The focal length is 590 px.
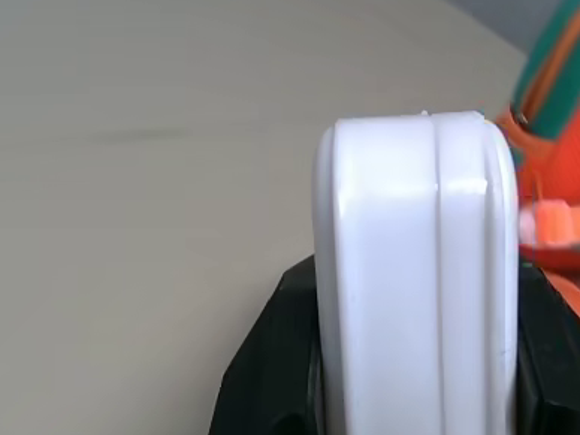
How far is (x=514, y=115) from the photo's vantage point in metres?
0.40

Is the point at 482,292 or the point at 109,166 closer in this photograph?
the point at 482,292

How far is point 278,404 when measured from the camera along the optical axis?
83 mm

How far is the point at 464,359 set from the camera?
0.09 m

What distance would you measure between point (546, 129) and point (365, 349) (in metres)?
0.34

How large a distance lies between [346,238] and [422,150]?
1.9 cm

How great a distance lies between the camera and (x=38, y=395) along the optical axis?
0.29 meters

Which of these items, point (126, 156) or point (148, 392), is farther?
point (126, 156)

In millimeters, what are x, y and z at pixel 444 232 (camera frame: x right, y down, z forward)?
(24, 2, 88)

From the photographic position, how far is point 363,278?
90 mm

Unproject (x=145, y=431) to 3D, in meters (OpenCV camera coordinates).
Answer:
(-0.067, 0.101, 0.284)

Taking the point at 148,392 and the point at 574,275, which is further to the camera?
the point at 574,275

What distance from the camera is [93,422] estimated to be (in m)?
0.28

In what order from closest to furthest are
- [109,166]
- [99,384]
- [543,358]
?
1. [543,358]
2. [99,384]
3. [109,166]

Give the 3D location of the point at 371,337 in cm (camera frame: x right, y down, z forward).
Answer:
(1.3, 1.9, 9.0)

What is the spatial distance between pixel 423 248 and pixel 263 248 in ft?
1.05

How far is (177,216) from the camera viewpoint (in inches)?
16.10

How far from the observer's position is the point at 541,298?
0.327 ft

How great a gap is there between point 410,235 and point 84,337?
267mm

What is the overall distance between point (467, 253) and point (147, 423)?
0.785 ft

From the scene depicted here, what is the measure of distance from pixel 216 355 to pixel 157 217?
11.7 cm

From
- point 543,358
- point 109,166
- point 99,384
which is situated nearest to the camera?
point 543,358

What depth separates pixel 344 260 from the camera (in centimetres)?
9.0
